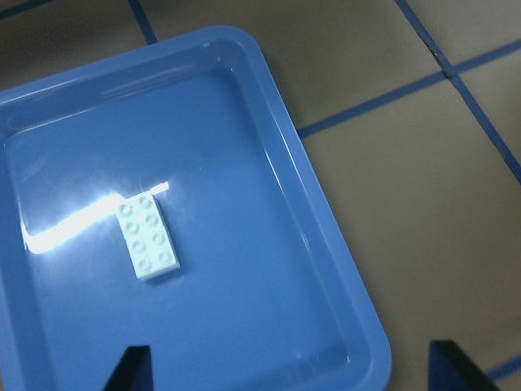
distance left right from fingers to the tray @ (263, 331)? About 0.005 metres left, I think.
Along the approach axis only, how far from the fingertips to the tray @ (263, 331)? Around 0.186 metres to go.
